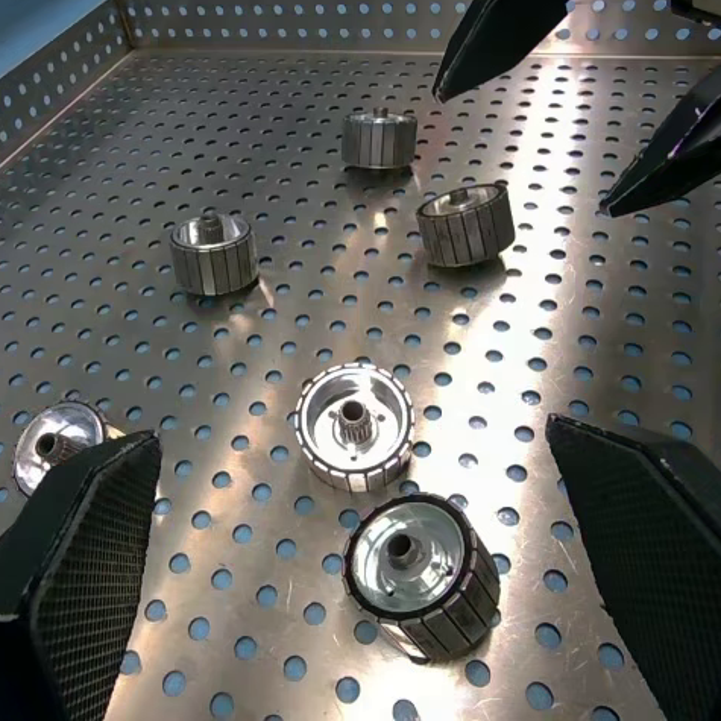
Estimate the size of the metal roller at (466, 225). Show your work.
Actual span ≈ 3.9 cm
Opposite edges: (422, 236), (511, 216)
Apparent span = √((511 - 422)² + (236 - 216)²) = 91 px
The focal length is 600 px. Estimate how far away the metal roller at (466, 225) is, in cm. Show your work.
Depth = focal length · actual span / apparent span = 600 · 3.9 / 91 = 25.7 cm
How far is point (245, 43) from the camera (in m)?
0.473
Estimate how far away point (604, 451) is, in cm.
8.6
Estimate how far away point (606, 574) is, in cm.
8.6
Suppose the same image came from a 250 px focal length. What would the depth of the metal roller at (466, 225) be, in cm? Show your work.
Depth = focal length · actual span / apparent span = 250 · 3.9 / 91 = 10.7 cm
